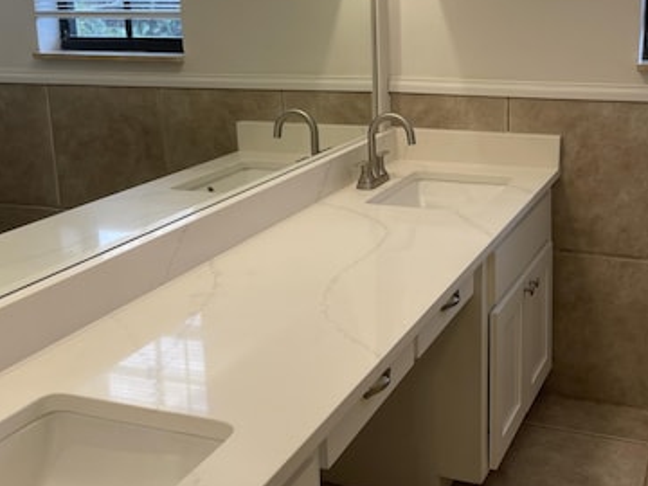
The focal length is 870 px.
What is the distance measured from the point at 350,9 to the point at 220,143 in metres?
0.82

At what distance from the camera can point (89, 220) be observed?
5.70 feet

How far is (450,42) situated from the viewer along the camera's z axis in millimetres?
2783

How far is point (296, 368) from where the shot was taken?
4.72 ft

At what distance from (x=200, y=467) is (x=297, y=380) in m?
0.27

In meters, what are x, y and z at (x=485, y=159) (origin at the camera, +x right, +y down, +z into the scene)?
(0.53, -0.28, 2.84)

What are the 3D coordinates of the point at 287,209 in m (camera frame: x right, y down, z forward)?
(-0.10, -0.09, 2.37)

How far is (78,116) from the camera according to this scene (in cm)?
168

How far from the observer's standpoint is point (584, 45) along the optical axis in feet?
8.54

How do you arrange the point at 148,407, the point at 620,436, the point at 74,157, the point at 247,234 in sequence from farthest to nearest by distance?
the point at 620,436
the point at 247,234
the point at 74,157
the point at 148,407

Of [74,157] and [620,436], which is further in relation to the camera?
[620,436]

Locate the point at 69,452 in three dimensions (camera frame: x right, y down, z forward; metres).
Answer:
(-0.38, 0.31, 1.37)

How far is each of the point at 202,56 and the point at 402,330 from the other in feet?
2.69

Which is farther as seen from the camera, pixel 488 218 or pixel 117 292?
pixel 488 218

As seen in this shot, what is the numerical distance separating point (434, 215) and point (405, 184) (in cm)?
39

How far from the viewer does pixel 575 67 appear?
2.63m

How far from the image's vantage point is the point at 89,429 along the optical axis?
136 centimetres

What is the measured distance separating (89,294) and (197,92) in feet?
1.77

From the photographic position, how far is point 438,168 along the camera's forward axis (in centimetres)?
284

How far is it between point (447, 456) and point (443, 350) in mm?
304

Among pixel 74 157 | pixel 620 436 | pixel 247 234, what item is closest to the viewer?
pixel 74 157

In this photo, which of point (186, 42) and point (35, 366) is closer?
point (35, 366)

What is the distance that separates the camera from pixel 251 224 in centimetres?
221
